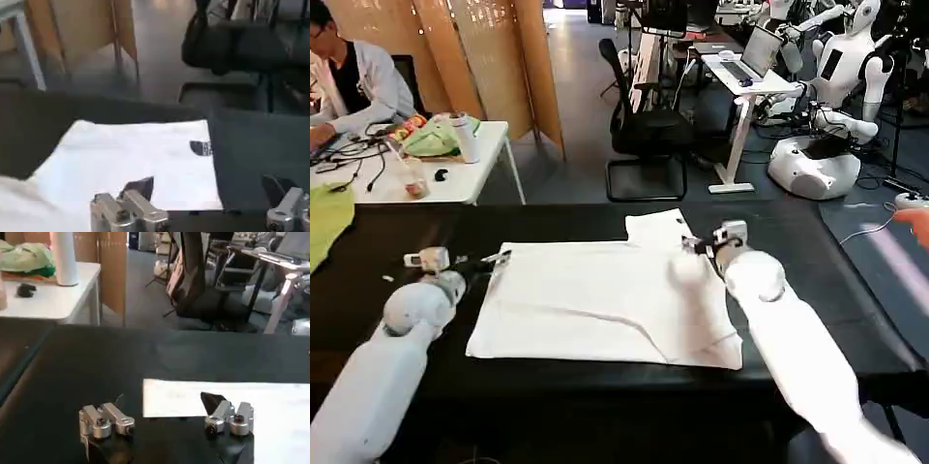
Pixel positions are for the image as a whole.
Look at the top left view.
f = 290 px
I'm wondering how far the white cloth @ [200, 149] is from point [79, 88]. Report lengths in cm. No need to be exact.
196 cm

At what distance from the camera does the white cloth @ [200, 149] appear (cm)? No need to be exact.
36 cm

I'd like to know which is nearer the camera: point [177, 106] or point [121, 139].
point [121, 139]

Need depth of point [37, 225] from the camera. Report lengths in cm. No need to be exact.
29 cm

